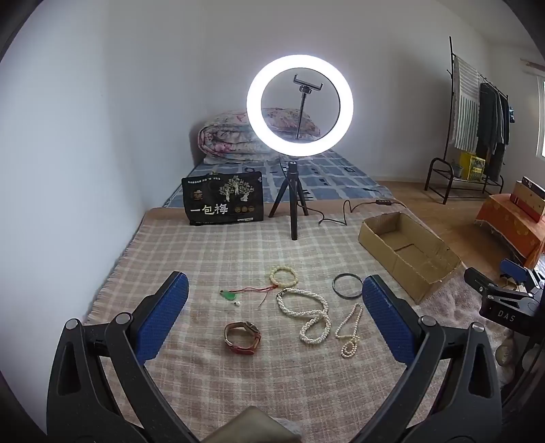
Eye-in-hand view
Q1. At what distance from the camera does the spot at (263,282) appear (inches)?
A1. 16.6 in

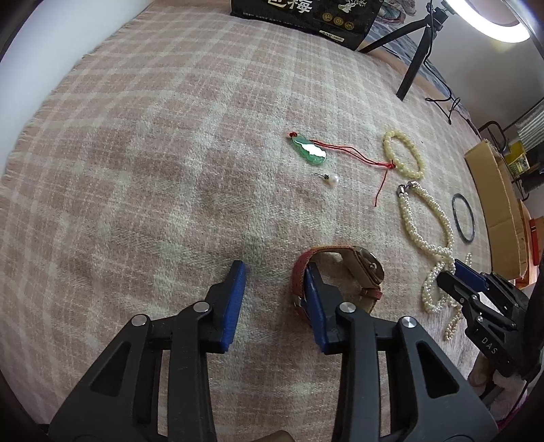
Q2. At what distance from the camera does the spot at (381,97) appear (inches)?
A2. 8.9 in

